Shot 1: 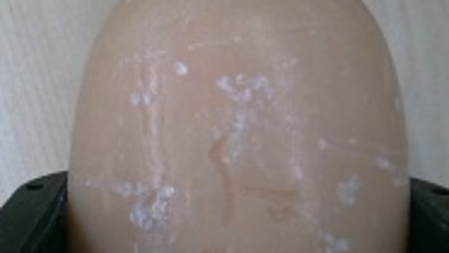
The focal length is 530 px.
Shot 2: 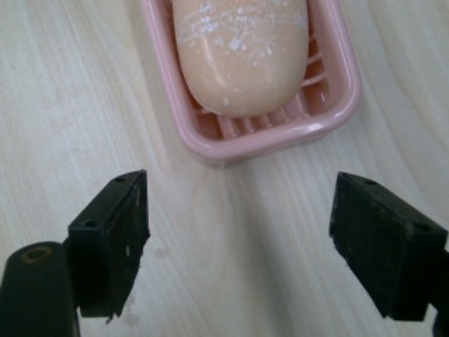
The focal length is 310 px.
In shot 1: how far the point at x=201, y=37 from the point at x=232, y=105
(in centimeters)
1.0

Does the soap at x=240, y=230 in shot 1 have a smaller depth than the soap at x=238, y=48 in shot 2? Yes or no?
Yes

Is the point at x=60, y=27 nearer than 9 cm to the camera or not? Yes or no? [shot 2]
No

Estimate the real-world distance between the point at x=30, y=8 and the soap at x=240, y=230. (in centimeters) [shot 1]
10.7

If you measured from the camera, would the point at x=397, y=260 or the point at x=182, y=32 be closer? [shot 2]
point at x=397, y=260

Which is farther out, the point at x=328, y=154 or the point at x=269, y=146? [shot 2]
point at x=328, y=154

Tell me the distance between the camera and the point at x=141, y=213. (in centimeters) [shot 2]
8.9

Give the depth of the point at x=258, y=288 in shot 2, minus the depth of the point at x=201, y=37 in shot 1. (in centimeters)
8.9

